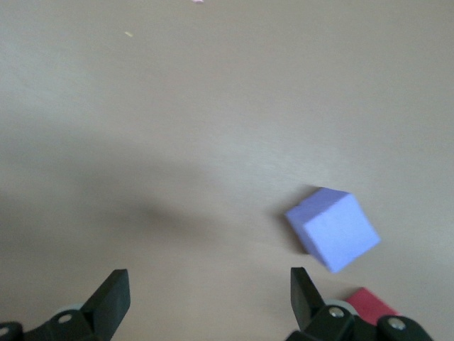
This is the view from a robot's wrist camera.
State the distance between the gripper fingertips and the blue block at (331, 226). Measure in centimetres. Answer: 15.8 cm
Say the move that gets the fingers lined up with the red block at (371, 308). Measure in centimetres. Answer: right 17.1 cm / down 10.8 cm
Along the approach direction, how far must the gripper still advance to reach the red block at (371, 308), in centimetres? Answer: 12.6 cm
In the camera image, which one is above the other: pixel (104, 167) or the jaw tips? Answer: pixel (104, 167)
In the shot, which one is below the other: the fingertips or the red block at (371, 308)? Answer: the red block at (371, 308)
